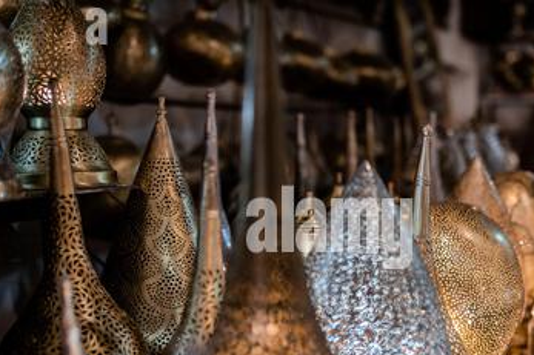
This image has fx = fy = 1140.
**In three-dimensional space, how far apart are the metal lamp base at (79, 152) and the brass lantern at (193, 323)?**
Roughly 0.42 m in a straight line.

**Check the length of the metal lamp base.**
Maybe 0.16 m.

